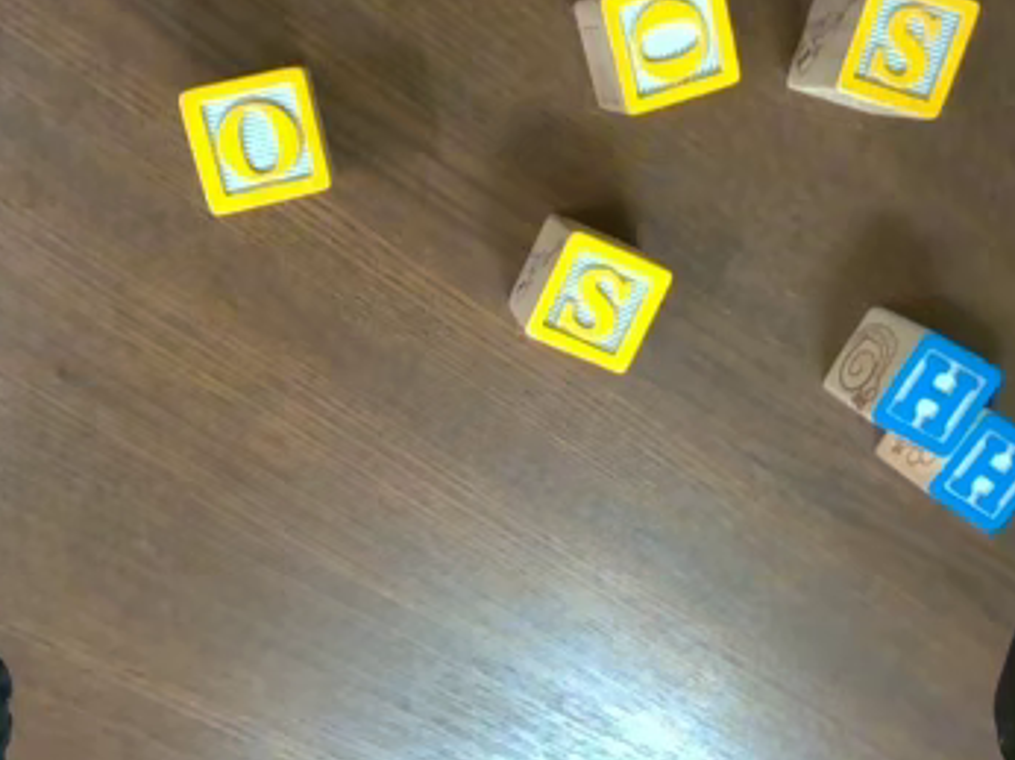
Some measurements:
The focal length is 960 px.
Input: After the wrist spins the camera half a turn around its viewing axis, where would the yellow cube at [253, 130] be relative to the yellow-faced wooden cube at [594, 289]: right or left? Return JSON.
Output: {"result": "right"}
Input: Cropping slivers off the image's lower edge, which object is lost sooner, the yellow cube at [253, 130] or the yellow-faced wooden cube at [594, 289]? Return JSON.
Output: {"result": "the yellow-faced wooden cube"}
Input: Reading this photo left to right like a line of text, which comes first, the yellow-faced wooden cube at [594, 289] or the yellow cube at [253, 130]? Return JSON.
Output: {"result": "the yellow cube"}
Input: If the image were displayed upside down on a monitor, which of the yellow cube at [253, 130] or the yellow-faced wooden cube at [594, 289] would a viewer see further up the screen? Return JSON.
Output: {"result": "the yellow-faced wooden cube"}
